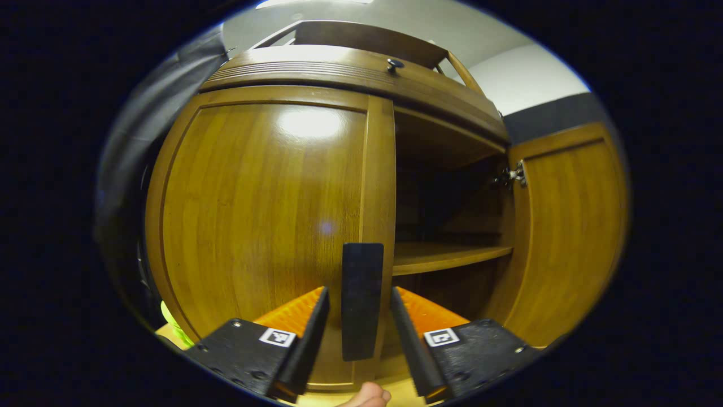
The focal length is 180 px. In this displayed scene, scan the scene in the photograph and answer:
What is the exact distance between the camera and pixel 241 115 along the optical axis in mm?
129

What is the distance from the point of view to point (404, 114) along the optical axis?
0.198 meters

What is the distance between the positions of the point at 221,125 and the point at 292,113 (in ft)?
0.251

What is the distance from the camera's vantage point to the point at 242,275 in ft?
0.386

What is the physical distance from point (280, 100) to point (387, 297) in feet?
0.784

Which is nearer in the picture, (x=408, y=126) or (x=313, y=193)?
(x=313, y=193)

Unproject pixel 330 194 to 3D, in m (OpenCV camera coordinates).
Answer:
(-0.025, -0.011, 0.148)

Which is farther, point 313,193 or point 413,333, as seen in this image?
point 313,193

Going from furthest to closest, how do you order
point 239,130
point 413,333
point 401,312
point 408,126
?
point 408,126 → point 239,130 → point 401,312 → point 413,333

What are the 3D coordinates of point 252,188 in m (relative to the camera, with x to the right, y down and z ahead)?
(-0.089, -0.017, 0.130)

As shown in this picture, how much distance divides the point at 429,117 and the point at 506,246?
0.287 metres

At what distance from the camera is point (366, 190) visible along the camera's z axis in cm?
15.6

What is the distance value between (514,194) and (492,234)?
0.341 feet

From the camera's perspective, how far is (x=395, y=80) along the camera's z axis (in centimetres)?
17.6

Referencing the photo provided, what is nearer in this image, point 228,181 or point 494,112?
point 228,181

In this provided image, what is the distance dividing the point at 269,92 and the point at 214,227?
0.525 ft

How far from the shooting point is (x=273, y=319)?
0.077m

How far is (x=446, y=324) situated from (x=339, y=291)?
9.6 cm

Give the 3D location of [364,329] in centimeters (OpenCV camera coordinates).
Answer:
(0.3, 11.4, 11.5)

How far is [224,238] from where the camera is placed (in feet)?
0.385

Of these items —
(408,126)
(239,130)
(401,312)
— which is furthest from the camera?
(408,126)

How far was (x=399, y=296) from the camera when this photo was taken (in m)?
0.118

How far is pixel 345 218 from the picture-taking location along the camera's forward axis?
0.150 metres
